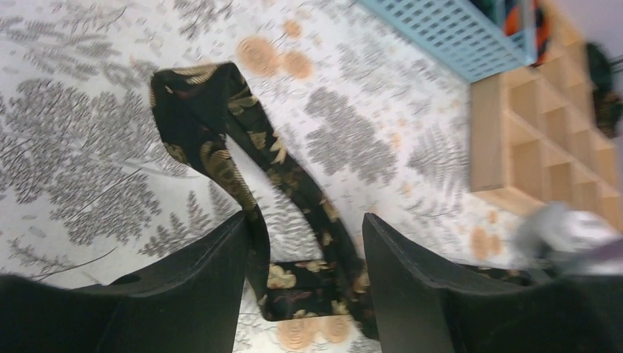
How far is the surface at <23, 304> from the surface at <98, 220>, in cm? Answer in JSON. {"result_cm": 19.6}
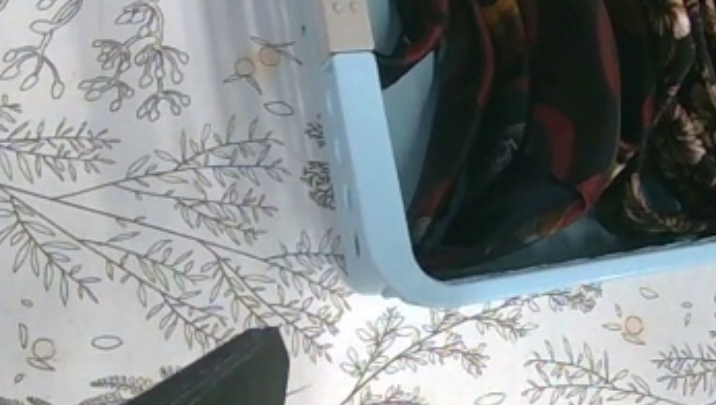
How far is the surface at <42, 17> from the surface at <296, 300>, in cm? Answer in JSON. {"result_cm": 11.3}
